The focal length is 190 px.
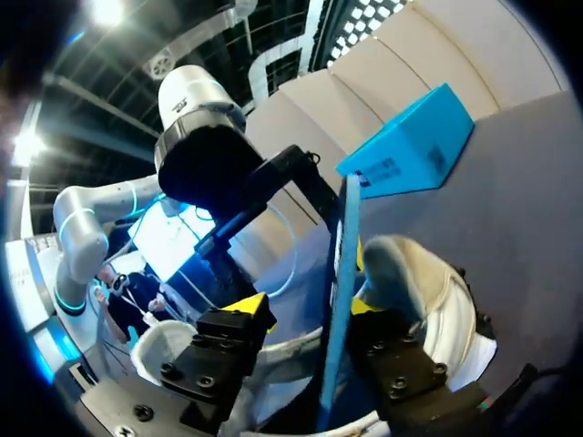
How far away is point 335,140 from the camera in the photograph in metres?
1.683

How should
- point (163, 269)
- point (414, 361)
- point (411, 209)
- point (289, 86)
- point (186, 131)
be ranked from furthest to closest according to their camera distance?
1. point (289, 86)
2. point (163, 269)
3. point (411, 209)
4. point (186, 131)
5. point (414, 361)

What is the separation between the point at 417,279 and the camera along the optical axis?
7.8 centimetres

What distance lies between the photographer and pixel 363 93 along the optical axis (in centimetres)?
179.2

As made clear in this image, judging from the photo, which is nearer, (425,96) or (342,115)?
(425,96)

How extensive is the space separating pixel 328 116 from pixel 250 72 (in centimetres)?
420.2

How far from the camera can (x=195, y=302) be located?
190.7cm

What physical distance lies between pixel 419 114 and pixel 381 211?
0.244m

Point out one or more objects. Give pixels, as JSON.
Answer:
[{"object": "insole", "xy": [339, 291]}]

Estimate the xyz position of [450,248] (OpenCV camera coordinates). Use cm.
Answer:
(17.4, 3.0, 17.9)

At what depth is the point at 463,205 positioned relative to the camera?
20.5 cm

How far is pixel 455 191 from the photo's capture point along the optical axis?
0.790 feet

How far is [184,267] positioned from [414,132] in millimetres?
1911

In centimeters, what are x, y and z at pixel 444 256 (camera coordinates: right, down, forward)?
(16.5, 3.8, 17.9)

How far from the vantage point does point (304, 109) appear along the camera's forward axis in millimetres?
1612

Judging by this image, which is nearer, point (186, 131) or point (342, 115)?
point (186, 131)

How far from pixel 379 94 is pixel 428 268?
2397 millimetres

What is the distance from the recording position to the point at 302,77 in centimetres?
162.9
